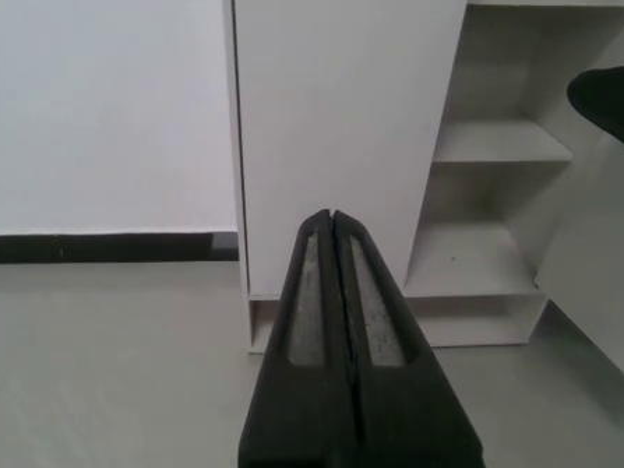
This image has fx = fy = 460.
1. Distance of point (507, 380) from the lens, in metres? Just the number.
0.647
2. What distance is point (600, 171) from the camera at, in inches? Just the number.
19.9
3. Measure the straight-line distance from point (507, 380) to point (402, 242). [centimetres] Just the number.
28.0
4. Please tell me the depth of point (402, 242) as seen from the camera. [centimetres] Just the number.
55.0
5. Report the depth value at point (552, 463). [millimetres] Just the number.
554
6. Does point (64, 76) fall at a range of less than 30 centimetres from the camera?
no
